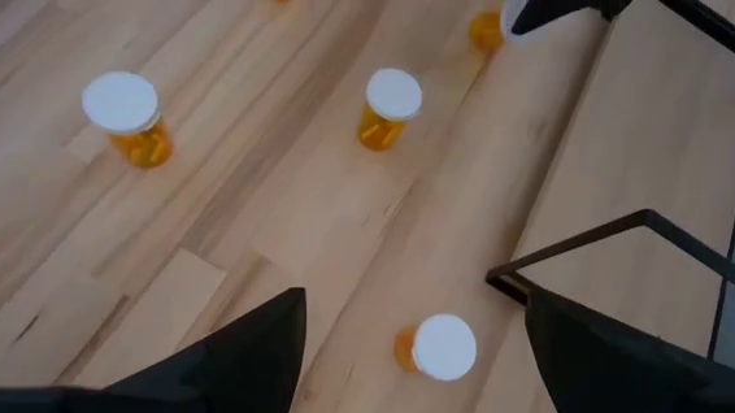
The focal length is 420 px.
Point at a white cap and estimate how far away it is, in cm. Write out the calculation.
Pixel: (443, 339)
Edge pixels: (444, 314), (444, 379)
Apparent size = 379 − 314 = 65 px
Actual size ≈ 4.4 cm
Depth = focal length × actual size ÷ apparent size = 420 × 4.4 ÷ 65 = 28.4 cm
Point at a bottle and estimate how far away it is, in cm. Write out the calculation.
Pixel: (120, 101)
Edge pixels: (98, 77), (170, 155)
Apparent size = √((170 − 98)² + (155 − 77)²) = 106 px
Actual size ≈ 7.5 cm
Depth = focal length × actual size ÷ apparent size = 420 × 7.5 ÷ 106 = 29.7 cm
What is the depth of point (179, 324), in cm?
31.5
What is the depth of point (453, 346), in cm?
29.5
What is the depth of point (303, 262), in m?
0.351
